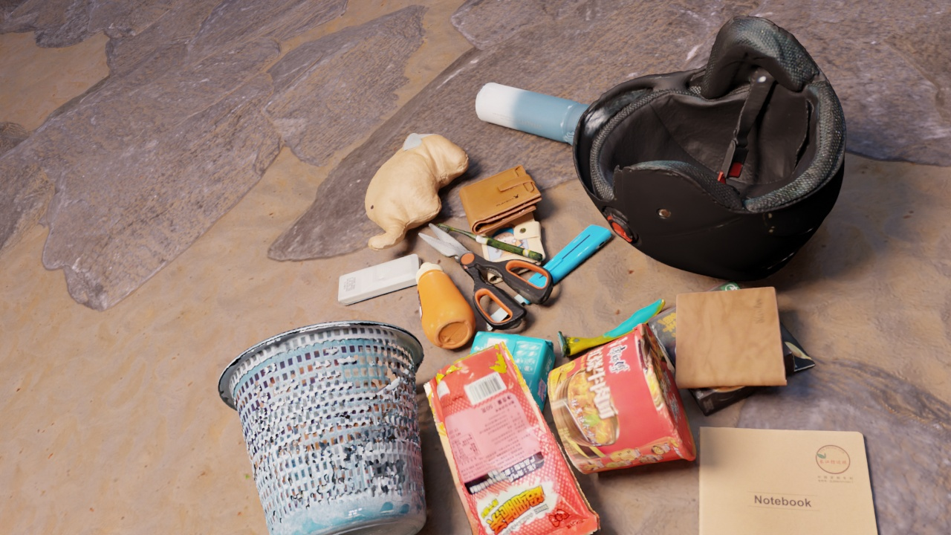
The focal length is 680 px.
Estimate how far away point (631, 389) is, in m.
0.623
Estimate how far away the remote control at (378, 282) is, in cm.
97.5
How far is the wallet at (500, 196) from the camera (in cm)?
96.6
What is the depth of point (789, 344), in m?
0.697
